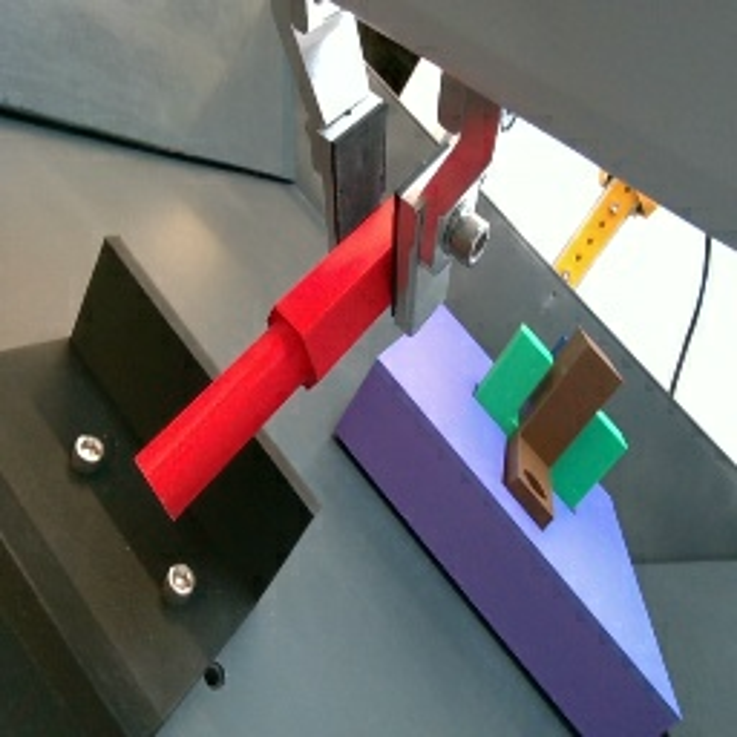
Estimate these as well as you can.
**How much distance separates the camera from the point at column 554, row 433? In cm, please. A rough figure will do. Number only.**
33

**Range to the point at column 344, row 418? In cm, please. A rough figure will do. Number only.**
29

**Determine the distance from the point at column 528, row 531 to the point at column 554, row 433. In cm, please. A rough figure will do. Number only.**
8

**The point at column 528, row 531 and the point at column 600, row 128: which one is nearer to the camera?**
point at column 600, row 128

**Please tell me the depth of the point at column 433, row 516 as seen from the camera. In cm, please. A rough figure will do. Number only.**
28

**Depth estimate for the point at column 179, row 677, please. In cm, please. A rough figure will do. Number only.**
14

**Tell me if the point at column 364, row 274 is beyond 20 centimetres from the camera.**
no

